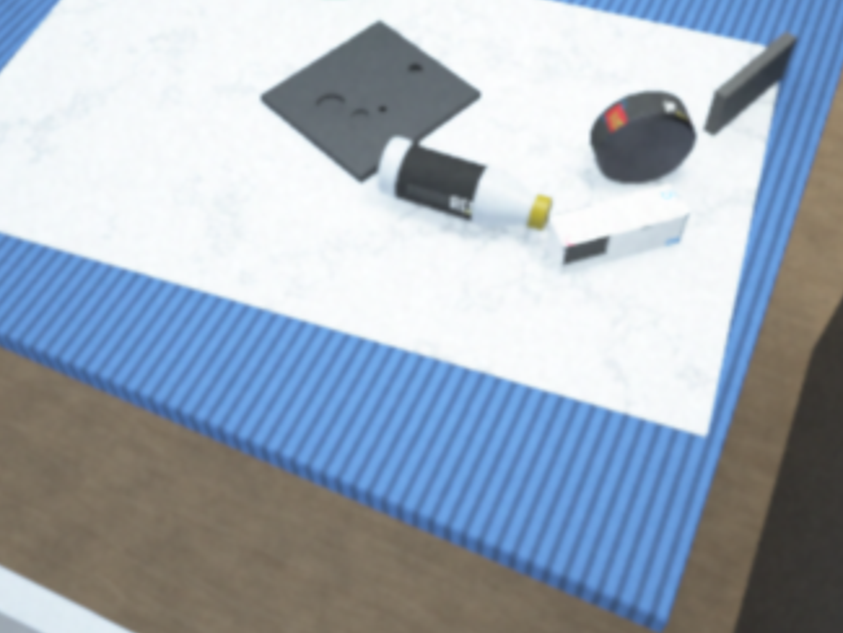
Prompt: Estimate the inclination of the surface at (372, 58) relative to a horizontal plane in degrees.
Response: approx. 0°

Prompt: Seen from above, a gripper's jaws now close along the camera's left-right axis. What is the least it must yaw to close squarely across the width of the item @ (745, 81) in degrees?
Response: approx. 47°

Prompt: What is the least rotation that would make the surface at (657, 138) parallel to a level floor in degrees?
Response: approx. 90°

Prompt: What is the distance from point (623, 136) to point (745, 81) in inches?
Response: approx. 6 in

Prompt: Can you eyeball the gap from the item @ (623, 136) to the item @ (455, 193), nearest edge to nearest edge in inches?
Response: approx. 2 in

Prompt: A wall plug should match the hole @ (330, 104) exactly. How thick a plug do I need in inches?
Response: approx. 1 in

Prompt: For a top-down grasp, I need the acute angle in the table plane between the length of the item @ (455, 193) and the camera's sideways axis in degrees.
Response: approx. 23°

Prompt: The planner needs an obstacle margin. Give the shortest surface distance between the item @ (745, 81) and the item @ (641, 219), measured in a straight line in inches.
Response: approx. 4 in

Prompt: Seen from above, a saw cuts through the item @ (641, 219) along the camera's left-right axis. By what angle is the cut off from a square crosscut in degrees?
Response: approx. 74°

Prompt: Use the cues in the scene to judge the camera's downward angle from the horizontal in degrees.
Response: approx. 57°

